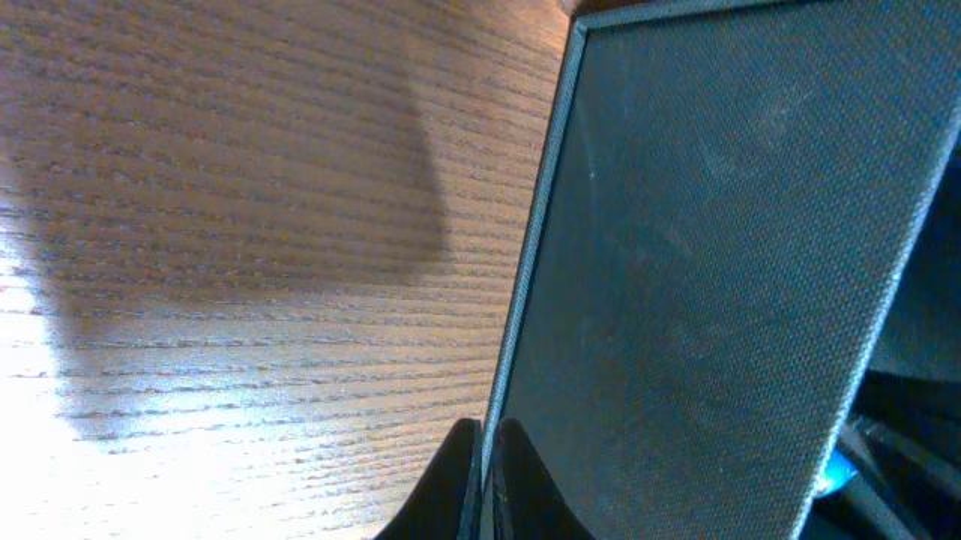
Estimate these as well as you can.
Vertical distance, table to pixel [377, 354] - 0.0 cm
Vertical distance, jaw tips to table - 3.7 cm
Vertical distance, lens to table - 10.3 cm
